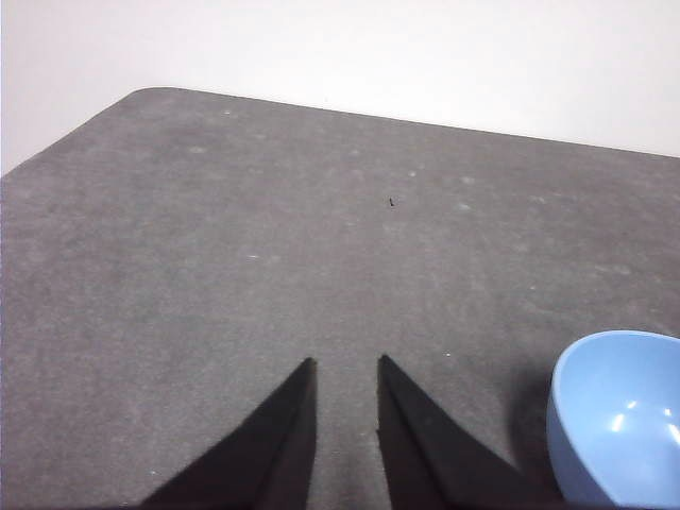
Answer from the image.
Tell me how much farther the gripper must advance to line up with the bowl at pixel (623, 414). 11.1 centimeters
the move, not forward, that aims the claw at the bowl at pixel (623, 414)? right by 14.8 centimeters / down by 10.2 centimeters
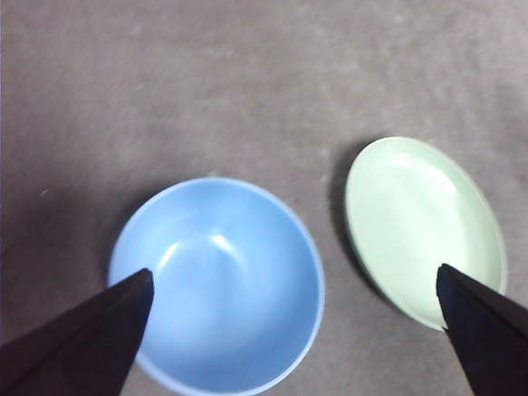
Tell me how much farther the gripper must advance to line up with the bowl at pixel (218, 285). 15.3 centimeters
the move, not forward, that aims the claw at the bowl at pixel (218, 285)? left by 5.9 centimeters / down by 11.0 centimeters
